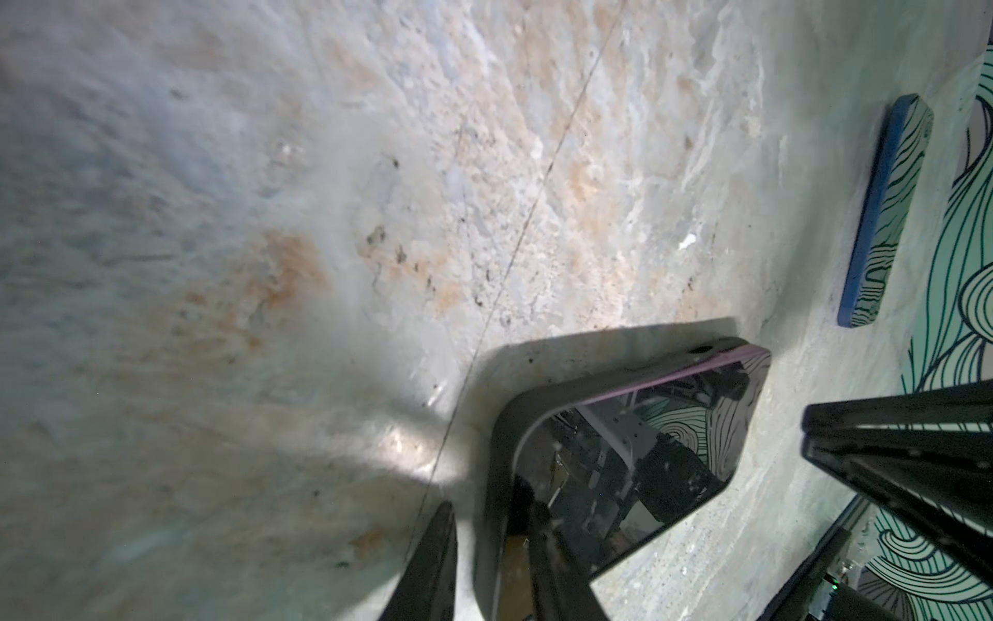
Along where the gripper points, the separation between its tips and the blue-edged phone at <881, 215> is 178 mm.
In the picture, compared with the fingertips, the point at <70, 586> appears lower.
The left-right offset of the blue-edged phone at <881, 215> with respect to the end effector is 271 mm to the right.
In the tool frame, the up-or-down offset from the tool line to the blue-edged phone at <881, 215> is 41 mm up.
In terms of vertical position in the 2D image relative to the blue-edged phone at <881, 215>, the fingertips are further down.
